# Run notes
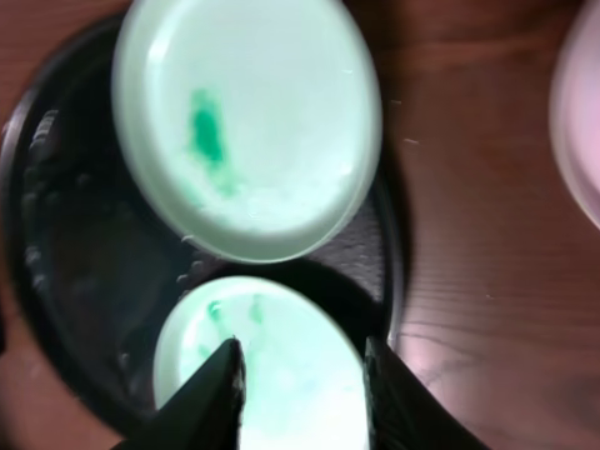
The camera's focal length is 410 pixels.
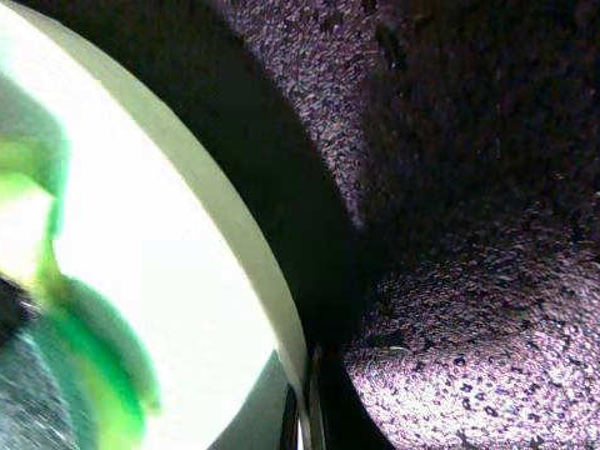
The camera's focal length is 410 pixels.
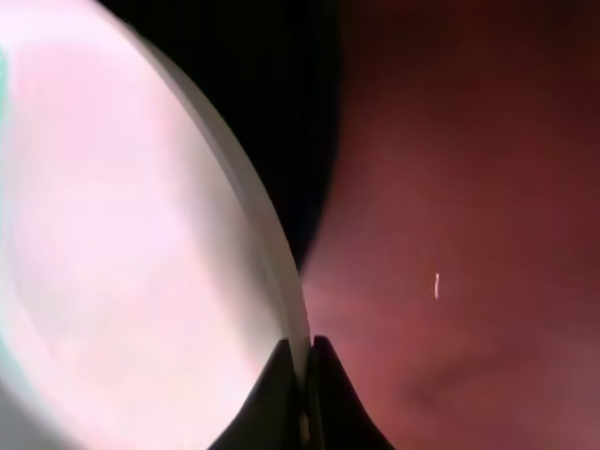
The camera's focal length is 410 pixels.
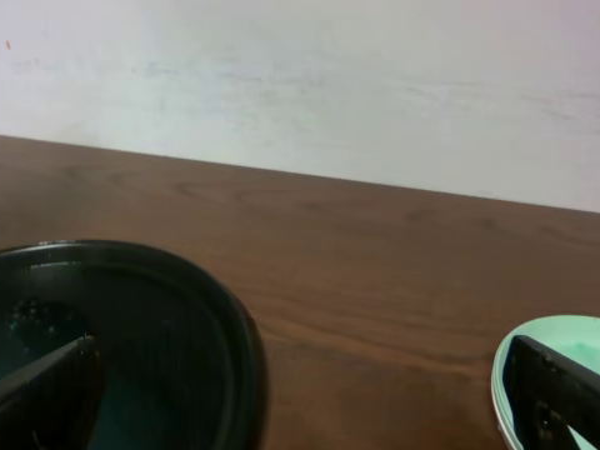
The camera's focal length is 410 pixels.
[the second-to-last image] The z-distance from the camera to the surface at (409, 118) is 15.6 cm.
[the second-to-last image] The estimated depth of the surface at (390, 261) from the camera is 17.7 cm.
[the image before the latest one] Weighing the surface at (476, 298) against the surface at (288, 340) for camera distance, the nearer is the surface at (288, 340).
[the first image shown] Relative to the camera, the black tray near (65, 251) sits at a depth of 36.3 cm.
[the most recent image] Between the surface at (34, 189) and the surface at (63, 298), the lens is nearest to the surface at (63, 298).
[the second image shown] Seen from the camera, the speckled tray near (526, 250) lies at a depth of 7.2 cm.
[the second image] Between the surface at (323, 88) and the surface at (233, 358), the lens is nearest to the surface at (323, 88).
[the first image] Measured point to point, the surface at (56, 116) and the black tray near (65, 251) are 11.8 cm apart.
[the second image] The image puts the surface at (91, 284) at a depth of 11.3 cm.
